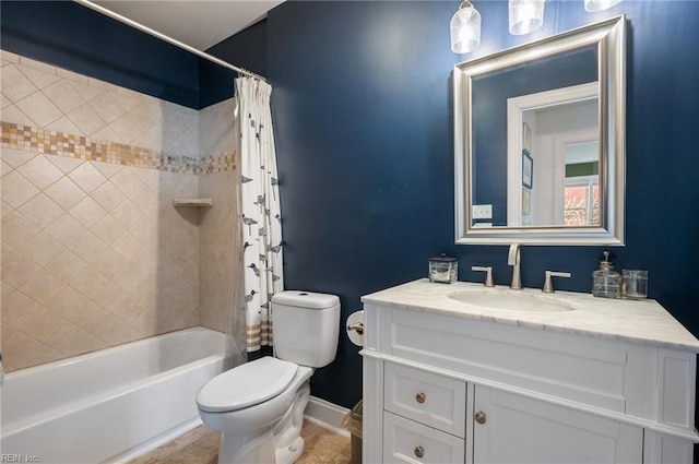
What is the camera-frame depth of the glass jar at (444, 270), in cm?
143.6
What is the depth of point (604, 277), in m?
1.129
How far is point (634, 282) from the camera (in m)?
1.102
